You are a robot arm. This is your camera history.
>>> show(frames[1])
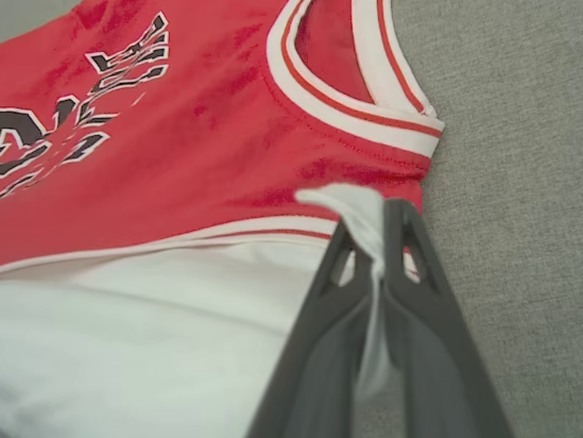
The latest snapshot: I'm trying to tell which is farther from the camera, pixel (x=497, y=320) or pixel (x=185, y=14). Pixel (x=185, y=14).
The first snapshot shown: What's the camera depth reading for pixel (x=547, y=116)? ~0.212 metres.
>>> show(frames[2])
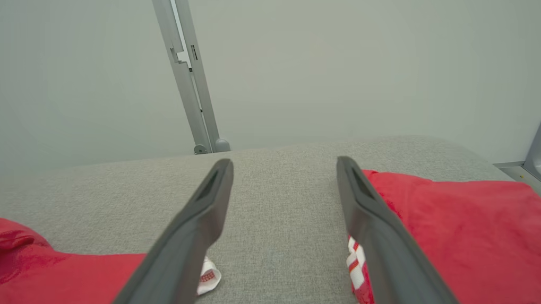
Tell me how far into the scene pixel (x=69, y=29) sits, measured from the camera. ~0.607 metres.
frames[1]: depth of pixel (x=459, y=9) ~0.253 metres.
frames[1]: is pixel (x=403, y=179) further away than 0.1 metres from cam Yes.
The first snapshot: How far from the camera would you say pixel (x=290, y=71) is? ~0.260 metres.
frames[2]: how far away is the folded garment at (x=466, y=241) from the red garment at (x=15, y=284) ~0.358 metres.
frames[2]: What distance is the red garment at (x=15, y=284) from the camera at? ~0.206 metres.
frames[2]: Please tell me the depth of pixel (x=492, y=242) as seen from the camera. ~0.193 metres.
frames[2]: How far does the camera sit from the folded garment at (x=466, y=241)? ~0.196 metres.
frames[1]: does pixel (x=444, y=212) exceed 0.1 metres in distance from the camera Yes.
